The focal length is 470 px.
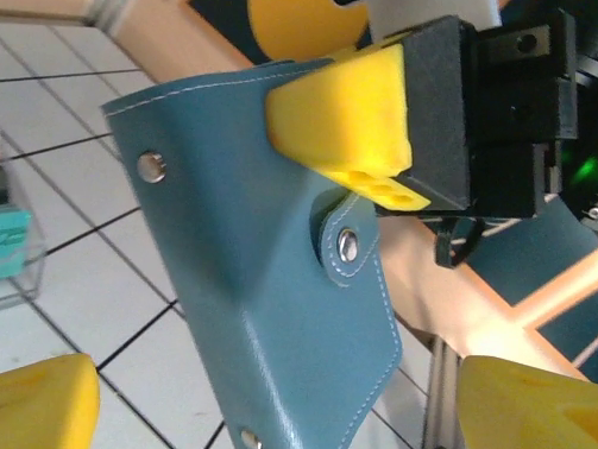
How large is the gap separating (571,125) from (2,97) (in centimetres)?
50.3

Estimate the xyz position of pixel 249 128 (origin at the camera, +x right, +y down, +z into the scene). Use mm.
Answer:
(-12, -23, 112)

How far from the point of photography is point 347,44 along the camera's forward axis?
0.648 metres

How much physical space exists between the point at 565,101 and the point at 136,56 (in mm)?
727

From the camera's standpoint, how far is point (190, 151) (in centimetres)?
9.9

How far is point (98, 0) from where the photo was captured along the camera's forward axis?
700 millimetres

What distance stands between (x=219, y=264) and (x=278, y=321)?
0.022 metres

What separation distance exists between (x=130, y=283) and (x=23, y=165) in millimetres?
150

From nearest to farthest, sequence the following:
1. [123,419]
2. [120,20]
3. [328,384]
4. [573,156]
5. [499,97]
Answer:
[328,384] < [499,97] < [573,156] < [123,419] < [120,20]

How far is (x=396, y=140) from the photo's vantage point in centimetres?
12.3

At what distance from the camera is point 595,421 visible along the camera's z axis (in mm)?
74

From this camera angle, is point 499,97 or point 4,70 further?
point 4,70

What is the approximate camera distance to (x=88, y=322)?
35.9cm

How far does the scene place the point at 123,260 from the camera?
1.389 feet

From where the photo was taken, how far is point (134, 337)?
1.249 feet

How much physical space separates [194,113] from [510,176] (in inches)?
4.27

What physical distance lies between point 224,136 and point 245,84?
16mm

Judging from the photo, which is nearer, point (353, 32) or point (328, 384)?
point (328, 384)

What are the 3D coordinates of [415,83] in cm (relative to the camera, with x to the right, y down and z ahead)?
(3.1, -3.8, 12.7)

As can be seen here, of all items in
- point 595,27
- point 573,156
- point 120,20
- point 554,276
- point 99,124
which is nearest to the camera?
point 595,27

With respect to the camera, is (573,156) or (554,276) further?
(554,276)

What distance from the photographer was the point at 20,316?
32.5 centimetres

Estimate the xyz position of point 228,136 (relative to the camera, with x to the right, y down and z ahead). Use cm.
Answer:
(-1.6, -2.0, 10.6)
